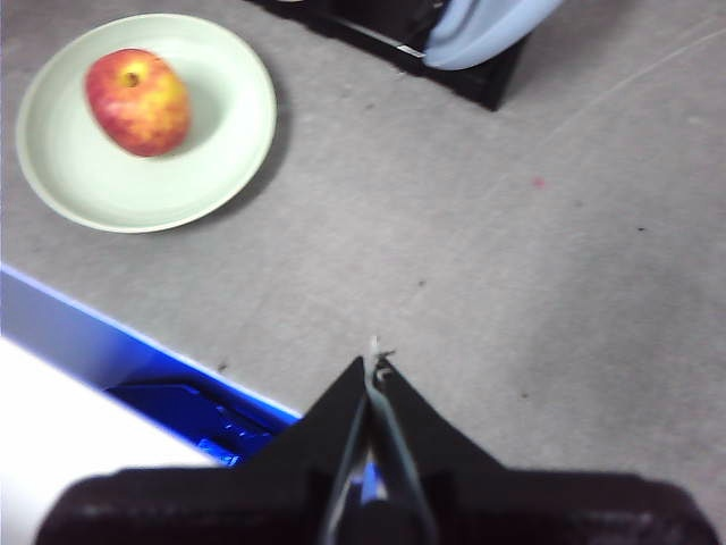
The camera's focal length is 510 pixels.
Prompt: Is point (541, 83) less than 30 centimetres out from the lens?
Options: Yes | No
Response: No

Prompt: Is point (31, 459) less than 16 centimetres out from the lens?
Options: No | Yes
Response: No

Prompt: Is point (40, 441) less than 20 centimetres out from the lens?
Options: Yes | No
Response: No

Prompt: Is point (683, 442) less than 20 centimetres out from the lens?
Options: Yes | No
Response: No

Prompt: Is point (364, 316) less than 20 centimetres out from the lens?
Options: No | Yes
Response: No

Prompt: Is point (271, 187) less than 90 centimetres out from the lens?
Options: Yes | No
Response: Yes

Prompt: Find the distance between point (541, 83) and point (40, 441).
Options: 48.7 centimetres | 176.6 centimetres | 92.8 centimetres
Response: 48.7 centimetres

Prompt: camera to point (535, 219) distance pls
Options: 42.0 centimetres | 8.7 centimetres | 14.7 centimetres | 24.9 centimetres
Response: 42.0 centimetres

